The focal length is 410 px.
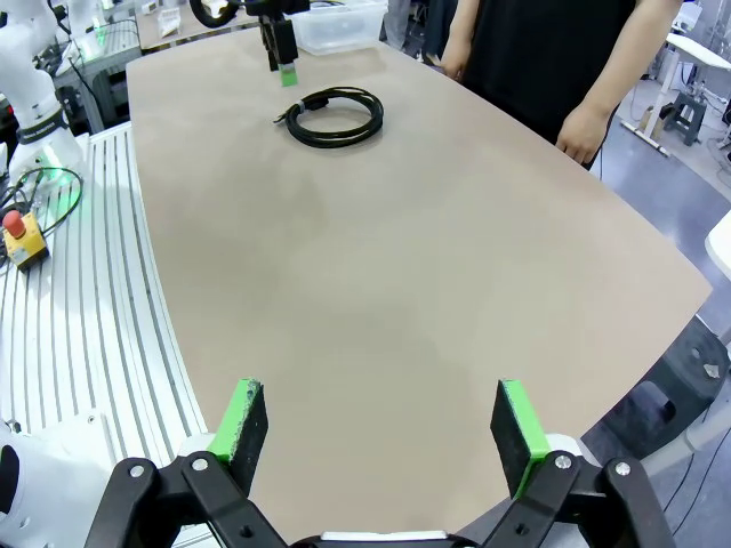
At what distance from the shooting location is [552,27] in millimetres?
649

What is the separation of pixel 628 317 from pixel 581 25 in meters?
0.595

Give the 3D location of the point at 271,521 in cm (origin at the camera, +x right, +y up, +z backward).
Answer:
(-6.9, -17.2, -25.8)

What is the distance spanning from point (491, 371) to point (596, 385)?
0.107 metres

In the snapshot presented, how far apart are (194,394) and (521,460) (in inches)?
11.39

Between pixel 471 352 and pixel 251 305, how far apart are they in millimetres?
207

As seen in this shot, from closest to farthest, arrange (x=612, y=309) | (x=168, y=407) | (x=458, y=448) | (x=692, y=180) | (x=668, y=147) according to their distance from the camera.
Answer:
(x=458, y=448), (x=612, y=309), (x=168, y=407), (x=692, y=180), (x=668, y=147)

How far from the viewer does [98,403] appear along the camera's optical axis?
0.445 meters

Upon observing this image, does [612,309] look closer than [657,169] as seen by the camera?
Yes

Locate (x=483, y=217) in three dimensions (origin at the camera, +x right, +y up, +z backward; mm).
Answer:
(138, 78, -471)

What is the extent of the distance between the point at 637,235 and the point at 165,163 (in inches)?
26.40

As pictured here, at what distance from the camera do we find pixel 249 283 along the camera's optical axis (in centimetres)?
39.5

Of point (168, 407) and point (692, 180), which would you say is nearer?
point (168, 407)

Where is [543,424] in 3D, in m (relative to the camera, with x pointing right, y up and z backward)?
(0.148, -0.119, -0.311)

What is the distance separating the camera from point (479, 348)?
1.174 ft

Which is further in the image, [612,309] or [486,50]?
[486,50]

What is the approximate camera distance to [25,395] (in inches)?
17.06

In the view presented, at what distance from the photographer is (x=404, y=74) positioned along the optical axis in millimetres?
745

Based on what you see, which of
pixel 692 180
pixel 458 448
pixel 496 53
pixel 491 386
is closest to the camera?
pixel 458 448

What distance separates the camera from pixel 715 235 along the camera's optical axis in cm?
49.4

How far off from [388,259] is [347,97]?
348 mm

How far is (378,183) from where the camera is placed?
50.6 centimetres

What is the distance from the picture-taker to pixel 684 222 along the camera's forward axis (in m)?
1.933
